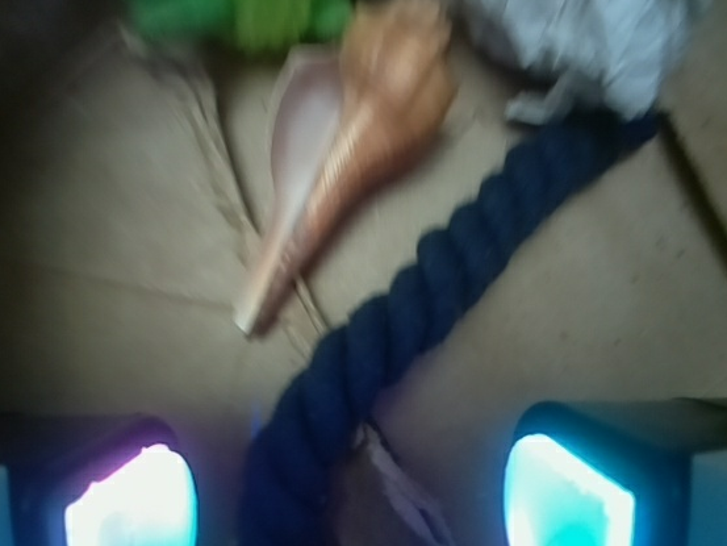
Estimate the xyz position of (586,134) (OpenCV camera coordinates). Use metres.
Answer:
(0.056, -0.035, 0.110)

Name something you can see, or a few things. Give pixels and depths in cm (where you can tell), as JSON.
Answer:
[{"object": "tan spiral seashell", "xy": [356, 133], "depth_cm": 10.3}, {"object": "thick navy twisted rope", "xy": [463, 250]}]

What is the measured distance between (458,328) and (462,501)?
44mm

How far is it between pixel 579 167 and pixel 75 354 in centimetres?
13.9

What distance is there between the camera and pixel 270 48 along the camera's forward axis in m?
0.113

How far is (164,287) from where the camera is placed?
110 mm

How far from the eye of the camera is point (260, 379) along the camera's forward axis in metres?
0.108

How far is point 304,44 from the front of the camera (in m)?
0.115

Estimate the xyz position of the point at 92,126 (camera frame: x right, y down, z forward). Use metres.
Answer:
(-0.076, -0.041, 0.115)

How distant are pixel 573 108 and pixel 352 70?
0.183 ft

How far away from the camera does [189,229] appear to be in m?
0.112

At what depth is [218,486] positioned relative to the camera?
0.102m

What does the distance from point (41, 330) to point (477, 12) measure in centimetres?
13.8

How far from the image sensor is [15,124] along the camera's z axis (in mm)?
115

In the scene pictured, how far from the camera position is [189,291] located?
0.110 metres
